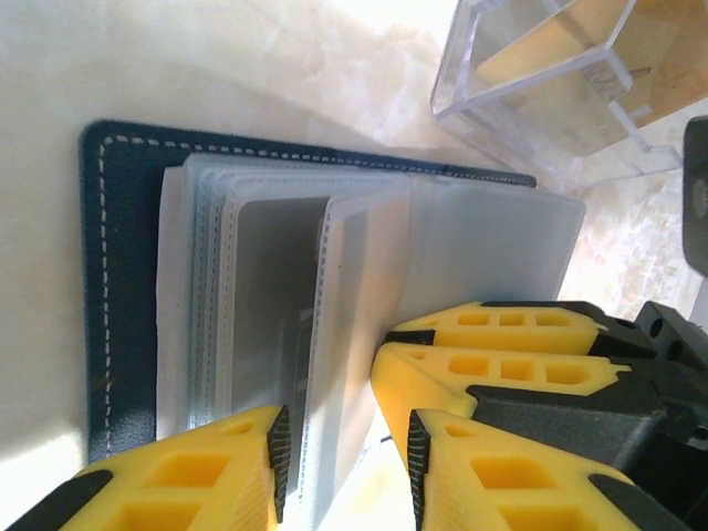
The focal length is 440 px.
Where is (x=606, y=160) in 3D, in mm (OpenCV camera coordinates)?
(123, -51, 204)

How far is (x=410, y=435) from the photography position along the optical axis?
92 millimetres

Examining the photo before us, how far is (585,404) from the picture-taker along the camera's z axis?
0.092m

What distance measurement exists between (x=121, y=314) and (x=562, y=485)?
86 millimetres

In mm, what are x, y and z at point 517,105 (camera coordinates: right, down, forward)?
(62, -59, 157)

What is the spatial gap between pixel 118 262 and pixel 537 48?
12.8 cm

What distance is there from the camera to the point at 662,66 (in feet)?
0.463

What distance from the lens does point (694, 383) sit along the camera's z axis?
0.321ft

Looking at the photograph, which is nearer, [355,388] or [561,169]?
[355,388]

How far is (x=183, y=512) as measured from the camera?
0.188 feet

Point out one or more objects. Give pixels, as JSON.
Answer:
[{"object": "clear plastic box", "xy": [553, 77]}]

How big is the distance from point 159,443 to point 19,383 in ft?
0.115

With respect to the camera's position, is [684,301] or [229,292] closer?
[229,292]

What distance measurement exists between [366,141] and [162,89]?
0.056 m

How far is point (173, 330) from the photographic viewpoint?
9.4cm

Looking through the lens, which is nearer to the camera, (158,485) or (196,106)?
(158,485)

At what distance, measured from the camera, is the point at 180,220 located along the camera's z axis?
0.294 ft

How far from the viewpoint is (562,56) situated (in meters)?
0.126
